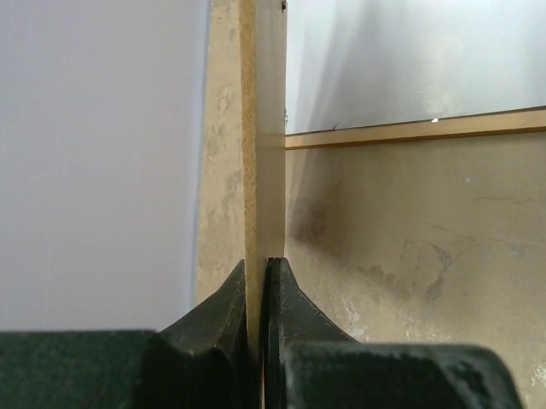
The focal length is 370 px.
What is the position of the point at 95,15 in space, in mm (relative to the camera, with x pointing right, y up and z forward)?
(-287, 307, 601)

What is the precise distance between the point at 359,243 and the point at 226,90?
384mm

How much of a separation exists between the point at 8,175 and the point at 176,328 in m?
0.56

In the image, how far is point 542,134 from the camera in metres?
0.34

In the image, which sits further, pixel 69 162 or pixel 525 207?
pixel 69 162

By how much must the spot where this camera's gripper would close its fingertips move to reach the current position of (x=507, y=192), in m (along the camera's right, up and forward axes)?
(0.234, 0.038, 0.203)

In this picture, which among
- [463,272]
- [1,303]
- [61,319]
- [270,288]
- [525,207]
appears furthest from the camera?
[61,319]

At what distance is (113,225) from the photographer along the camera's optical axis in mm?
621

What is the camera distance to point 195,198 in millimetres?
726

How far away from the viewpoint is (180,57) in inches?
27.98

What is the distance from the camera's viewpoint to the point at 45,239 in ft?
1.81

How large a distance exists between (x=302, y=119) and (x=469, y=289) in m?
0.32

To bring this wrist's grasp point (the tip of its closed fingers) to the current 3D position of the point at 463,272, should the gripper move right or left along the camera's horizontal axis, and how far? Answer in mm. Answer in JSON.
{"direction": "right", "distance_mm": 202}

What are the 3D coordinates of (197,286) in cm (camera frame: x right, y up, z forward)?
(-14.0, -15.4, 68.8)

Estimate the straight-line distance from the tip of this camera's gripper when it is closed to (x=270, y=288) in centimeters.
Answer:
3.7

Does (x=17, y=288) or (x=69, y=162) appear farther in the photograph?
(x=69, y=162)

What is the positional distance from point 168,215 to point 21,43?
341mm

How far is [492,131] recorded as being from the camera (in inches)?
14.17

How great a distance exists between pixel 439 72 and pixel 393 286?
9.82 inches

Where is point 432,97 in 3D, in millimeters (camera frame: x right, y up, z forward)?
(181, 121, 409)

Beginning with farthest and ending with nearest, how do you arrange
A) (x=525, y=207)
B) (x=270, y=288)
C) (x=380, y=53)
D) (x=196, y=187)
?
(x=196, y=187)
(x=380, y=53)
(x=525, y=207)
(x=270, y=288)

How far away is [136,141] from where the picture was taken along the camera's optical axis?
650 millimetres

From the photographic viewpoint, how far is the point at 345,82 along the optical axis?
1.618 feet

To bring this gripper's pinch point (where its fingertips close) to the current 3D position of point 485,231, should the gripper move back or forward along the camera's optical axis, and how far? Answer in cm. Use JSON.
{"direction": "forward", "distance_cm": 21.4}

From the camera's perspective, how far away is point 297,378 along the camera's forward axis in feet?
0.10

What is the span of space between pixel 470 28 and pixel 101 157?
21.76 inches

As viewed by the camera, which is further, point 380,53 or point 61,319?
point 61,319
